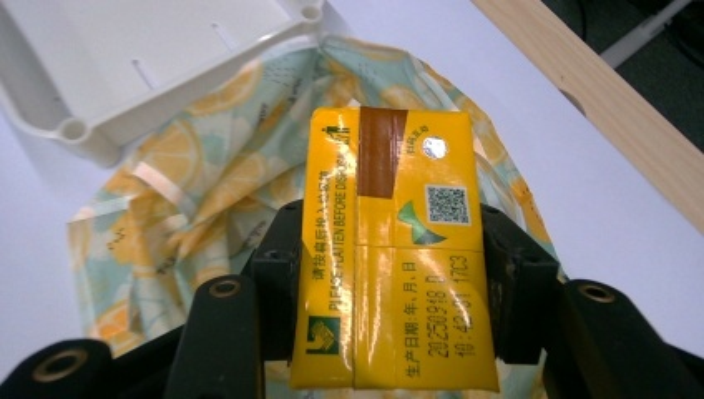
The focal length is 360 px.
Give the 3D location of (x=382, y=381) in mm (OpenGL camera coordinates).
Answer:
(6, -33, -65)

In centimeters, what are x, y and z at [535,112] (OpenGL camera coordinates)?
(15.1, 7.1, -29.4)

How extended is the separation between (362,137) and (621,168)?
0.983ft

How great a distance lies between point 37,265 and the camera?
0.21 metres

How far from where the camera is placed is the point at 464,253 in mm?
75

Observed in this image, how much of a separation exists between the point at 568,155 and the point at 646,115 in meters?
0.13

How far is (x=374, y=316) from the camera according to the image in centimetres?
7.0

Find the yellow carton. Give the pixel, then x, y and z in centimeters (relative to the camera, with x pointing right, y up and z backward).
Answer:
(391, 250), at (0.8, -1.0, -7.4)

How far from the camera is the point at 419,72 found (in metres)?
0.22

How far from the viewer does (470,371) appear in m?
0.07

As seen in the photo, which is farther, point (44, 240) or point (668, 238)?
point (668, 238)

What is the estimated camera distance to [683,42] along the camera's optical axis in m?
1.32

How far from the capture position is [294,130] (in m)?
0.21

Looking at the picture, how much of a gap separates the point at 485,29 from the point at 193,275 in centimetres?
30.3

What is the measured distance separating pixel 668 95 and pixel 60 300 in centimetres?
171.5

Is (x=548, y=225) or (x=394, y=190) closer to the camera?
(x=394, y=190)

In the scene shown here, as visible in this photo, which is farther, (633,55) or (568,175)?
(633,55)

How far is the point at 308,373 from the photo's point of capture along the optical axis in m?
0.07
